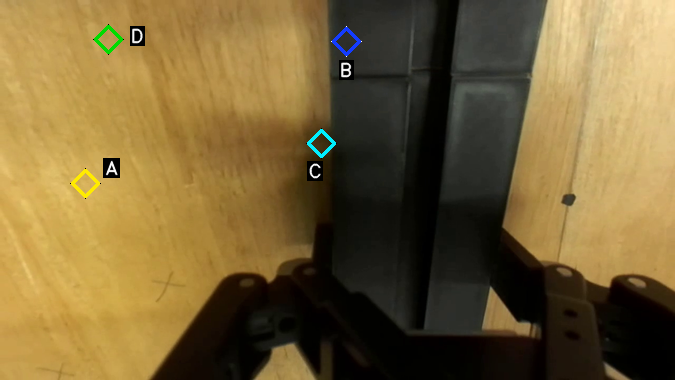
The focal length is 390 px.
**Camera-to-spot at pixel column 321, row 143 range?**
14.6 cm

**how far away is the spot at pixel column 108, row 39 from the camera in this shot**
12.9 cm

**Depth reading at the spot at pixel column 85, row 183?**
15.3 cm

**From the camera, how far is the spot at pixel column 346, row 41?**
11.5 cm

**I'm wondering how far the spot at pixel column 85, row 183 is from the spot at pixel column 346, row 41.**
11.7 cm

